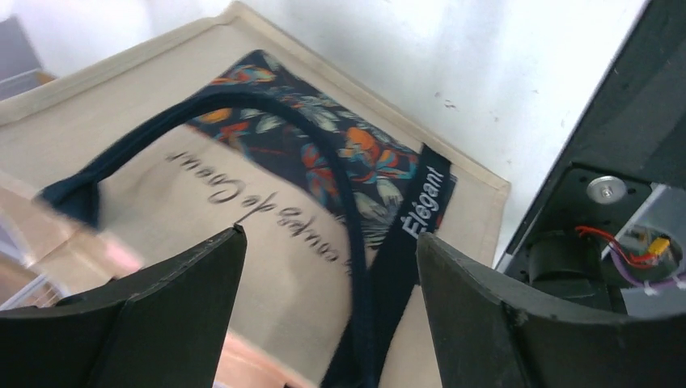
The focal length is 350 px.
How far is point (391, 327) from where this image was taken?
234 mm

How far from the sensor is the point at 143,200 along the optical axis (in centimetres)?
20.4

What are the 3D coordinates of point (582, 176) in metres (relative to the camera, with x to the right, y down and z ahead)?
(0.226, -0.020, 0.325)

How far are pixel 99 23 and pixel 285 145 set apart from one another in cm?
36.2

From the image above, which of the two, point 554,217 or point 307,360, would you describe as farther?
point 554,217

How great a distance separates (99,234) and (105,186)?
3.1 centimetres

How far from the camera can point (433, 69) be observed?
1.055 ft

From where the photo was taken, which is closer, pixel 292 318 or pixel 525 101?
pixel 292 318

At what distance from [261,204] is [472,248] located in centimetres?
18.5

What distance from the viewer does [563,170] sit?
333 millimetres

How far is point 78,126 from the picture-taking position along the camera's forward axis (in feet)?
0.717

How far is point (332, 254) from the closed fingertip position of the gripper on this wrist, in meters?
0.088

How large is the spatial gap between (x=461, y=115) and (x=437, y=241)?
0.245 metres

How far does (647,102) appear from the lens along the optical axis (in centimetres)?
27.4

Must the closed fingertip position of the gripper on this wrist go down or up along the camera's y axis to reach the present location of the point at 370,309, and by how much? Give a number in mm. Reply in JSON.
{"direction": "down", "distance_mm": 53}

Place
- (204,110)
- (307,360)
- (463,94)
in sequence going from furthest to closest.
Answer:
1. (463,94)
2. (204,110)
3. (307,360)

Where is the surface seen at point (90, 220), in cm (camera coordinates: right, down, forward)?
(-13.0, 1.1, 18.0)

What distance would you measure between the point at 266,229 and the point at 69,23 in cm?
46.1

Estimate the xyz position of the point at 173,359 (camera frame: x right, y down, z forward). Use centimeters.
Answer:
(-4.3, 4.2, 9.0)

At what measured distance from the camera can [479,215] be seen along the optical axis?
12.96 inches

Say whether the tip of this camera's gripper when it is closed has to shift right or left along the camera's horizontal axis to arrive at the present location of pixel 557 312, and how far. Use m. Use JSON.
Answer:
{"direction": "right", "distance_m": 0.047}

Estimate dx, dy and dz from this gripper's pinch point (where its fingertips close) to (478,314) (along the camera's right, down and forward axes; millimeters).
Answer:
(37, 10, -68)

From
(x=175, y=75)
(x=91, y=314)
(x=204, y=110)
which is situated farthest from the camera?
(x=175, y=75)

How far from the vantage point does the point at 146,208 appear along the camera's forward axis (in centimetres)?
20.2

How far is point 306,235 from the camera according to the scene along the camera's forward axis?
23.4 centimetres

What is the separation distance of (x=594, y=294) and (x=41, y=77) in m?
0.752
